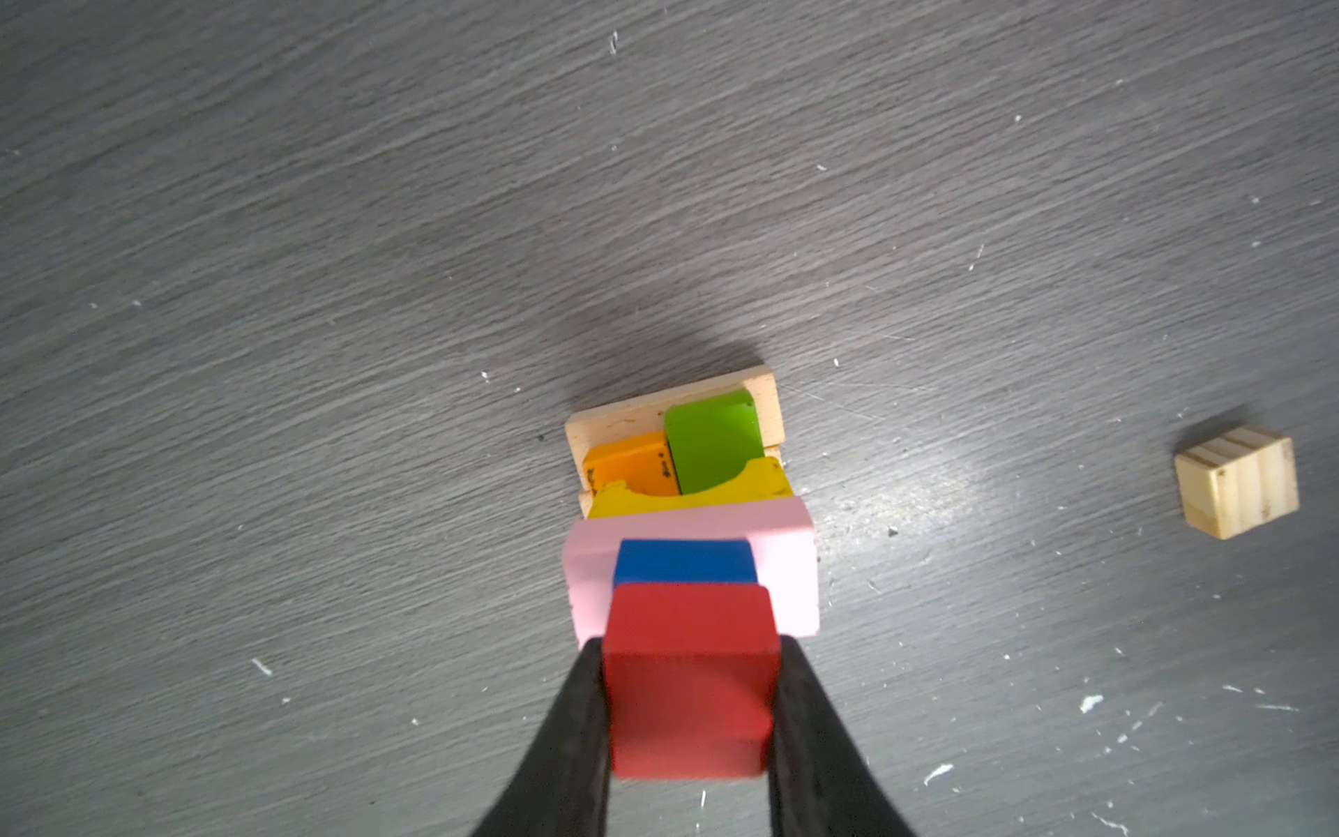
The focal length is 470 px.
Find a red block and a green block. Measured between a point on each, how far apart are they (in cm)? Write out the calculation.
Red block: pixel (690, 637), depth ≈ 7.8 cm
Green block: pixel (713, 431), depth ≈ 14.9 cm
Gap in the image plane ≈ 3.0 cm
Depth gap = 14.9 − 7.8 = 7.1 cm
Distance = √(gap in the image plane² + depth gap²) = √(3.0² + 7.1²) = 7.7 cm
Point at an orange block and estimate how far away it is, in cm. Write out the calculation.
Location: (634, 460)
Edge pixels: (589, 482), (672, 462)
Size in pixels = √((672 − 589)² + (482 − 462)²) = 85 px
Physical size ≈ 2.8 cm
Distance = focal length × physical size ÷ size in pixels = 470 × 2.8 ÷ 85 = 15.5 cm
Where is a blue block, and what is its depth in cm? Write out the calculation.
Location: (653, 562)
Edge pixels: (617, 563), (753, 560)
Size in pixels = √((753 − 617)² + (563 − 560)²) = 136 px
Physical size ≈ 3.0 cm
Distance = focal length × physical size ÷ size in pixels = 470 × 3.0 ÷ 136 = 10.4 cm
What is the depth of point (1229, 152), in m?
0.158
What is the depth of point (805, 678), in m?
0.081
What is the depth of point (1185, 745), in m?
0.219
